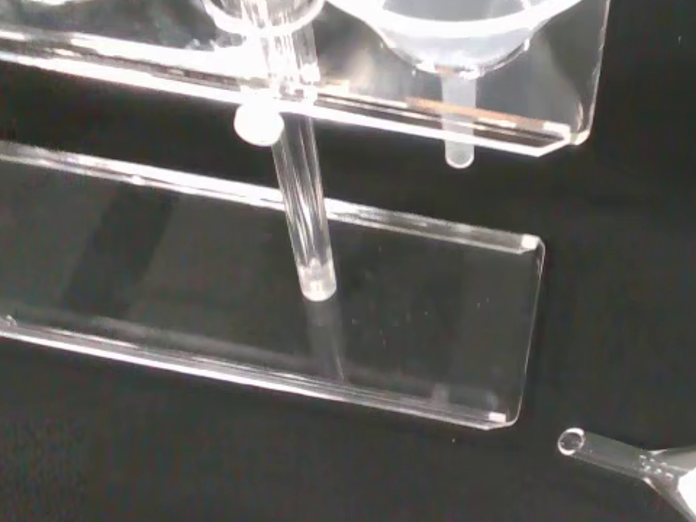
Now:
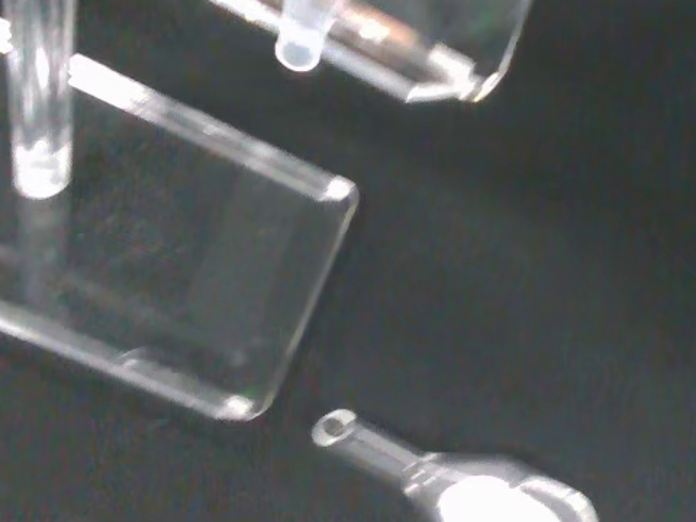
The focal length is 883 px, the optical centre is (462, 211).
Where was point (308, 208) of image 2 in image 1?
[510, 261]
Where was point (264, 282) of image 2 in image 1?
[491, 326]
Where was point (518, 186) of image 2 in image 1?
[679, 203]
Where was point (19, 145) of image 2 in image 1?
[300, 266]
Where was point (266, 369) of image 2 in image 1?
[509, 389]
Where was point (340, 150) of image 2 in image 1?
[524, 212]
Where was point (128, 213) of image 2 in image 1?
[382, 298]
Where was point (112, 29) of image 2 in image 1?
[340, 169]
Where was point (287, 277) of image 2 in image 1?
[507, 319]
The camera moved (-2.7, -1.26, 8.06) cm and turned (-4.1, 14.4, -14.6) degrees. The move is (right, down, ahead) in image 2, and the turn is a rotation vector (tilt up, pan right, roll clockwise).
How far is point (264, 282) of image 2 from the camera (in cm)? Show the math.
In image 1: (491, 326)
Lens distortion: small
Corrected for the turn = (491, 326) rotated by (4.1, -14.4, 14.6) degrees = (246, 240)
Disparity in y = 240 - 282 = -42 px
Pixels from centre = 240 - 211 = 29 px
Depth = (focal length * move down - pixels from centre * move ahead) / disparity = (883 * (-1.26) - 29 * 8.06) / (-42) = (-1112.58 - 233.74) / (-42) = -1346.32 / (-42) = 32.1 cm
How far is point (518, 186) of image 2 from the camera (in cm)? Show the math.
In image 1: (679, 203)
Lens distortion: small
Corrected for the turn = (679, 203) rotated by (4.1, -14.4, 14.6) degrees = (458, 167)
Disparity in x = 458 - 518 = -60 px
Pixels from centre = 458 - 462 = -4 px
Depth = (focal length * move right - pixels from centre * move ahead) / disparity = (883 * (-2.7) - (-4) * 8.06) / (-60) = (-2384.1 - (-32.24)) / (-60) = -2351.86 / (-60) = 39.2 cm
